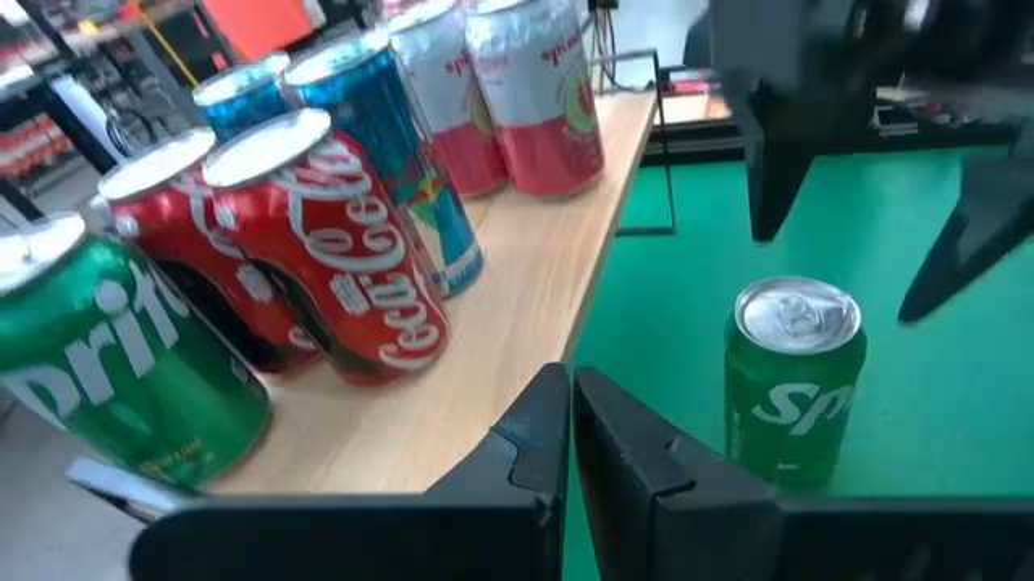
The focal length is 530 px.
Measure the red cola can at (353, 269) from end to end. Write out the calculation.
Real size ≈ 13.0 cm
Edge pixels: (249, 130), (425, 365)
Size in the image = √((425 - 249)² + (365 - 130)²) = 294 px
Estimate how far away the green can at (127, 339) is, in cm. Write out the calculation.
Real size ≈ 6.6 cm
Edge pixels: (69, 429), (165, 282)
Size in the image = √((165 - 69)² + (429 - 282)²) = 176 px
Distance = focal length × real size / size in the image = 530 × 6.6 / 176 = 19.9 cm
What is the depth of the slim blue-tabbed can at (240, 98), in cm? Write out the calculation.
Real size ≈ 4.0 cm
Edge pixels: (205, 116), (279, 80)
Size in the image = √((279 - 205)² + (116 - 80)²) = 82 px
Distance = focal length × real size / size in the image = 530 × 4.0 / 82 = 25.9 cm
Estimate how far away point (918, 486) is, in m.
0.296
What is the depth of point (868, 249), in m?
0.436
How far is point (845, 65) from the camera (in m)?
0.141
